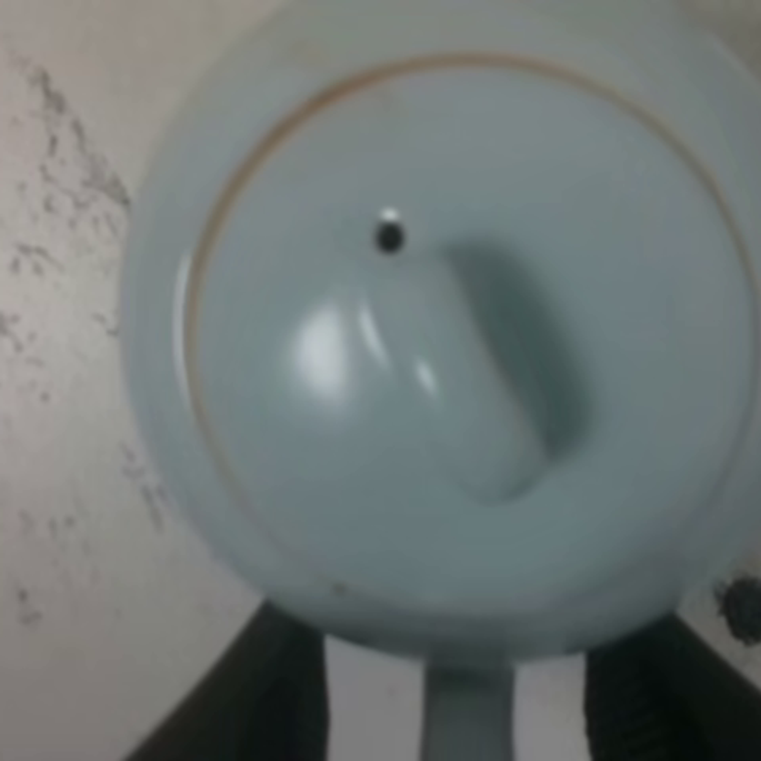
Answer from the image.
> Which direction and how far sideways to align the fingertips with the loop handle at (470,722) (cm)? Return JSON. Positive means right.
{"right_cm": 0.3}
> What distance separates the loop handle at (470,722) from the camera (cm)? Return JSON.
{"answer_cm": 10.2}
